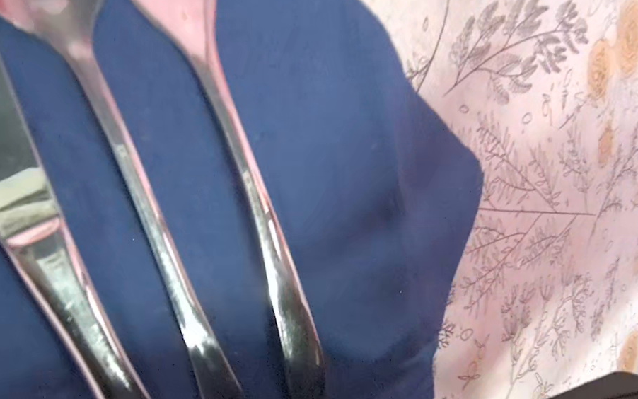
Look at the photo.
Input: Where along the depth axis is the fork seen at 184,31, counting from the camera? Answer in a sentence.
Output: The fork seen at 184,31 is at a depth of 10.7 cm.
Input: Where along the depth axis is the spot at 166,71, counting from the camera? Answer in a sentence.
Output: The spot at 166,71 is at a depth of 10.5 cm.
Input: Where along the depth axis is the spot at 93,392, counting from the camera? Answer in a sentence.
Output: The spot at 93,392 is at a depth of 9.4 cm.
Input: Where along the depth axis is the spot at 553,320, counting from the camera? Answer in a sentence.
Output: The spot at 553,320 is at a depth of 25.5 cm.
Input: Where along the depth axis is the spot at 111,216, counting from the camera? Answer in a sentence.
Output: The spot at 111,216 is at a depth of 9.7 cm.
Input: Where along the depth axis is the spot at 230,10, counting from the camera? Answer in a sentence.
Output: The spot at 230,10 is at a depth of 11.6 cm.
